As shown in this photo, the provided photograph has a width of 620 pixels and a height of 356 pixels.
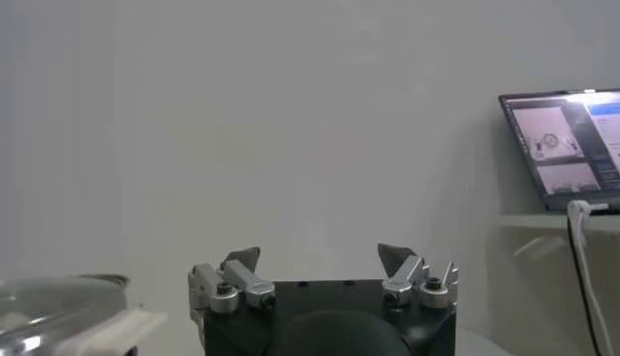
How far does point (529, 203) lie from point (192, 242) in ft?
2.179

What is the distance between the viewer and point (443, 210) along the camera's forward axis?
2.051 ft

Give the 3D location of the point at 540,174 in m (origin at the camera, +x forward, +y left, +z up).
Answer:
(0.565, -0.411, 0.006)

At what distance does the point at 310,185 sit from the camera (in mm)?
594

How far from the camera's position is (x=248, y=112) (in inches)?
23.22

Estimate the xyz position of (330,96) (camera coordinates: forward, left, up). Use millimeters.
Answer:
(613, -39, 154)

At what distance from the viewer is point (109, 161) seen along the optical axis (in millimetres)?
564

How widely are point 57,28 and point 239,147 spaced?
387mm

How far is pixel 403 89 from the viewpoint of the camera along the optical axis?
0.633 metres

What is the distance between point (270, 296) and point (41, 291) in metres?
0.387

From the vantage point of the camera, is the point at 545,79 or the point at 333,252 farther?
the point at 545,79

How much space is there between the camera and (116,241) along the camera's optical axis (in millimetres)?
555

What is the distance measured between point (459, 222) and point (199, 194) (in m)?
0.500

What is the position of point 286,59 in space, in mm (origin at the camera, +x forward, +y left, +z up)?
(608, 44, 223)

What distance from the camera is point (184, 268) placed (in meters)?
0.561

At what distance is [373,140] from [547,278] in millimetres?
389

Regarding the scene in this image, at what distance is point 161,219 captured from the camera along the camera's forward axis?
0.563 metres

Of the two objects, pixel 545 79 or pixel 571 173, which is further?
pixel 545 79

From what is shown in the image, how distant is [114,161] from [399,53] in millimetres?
572

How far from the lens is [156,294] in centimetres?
55.5
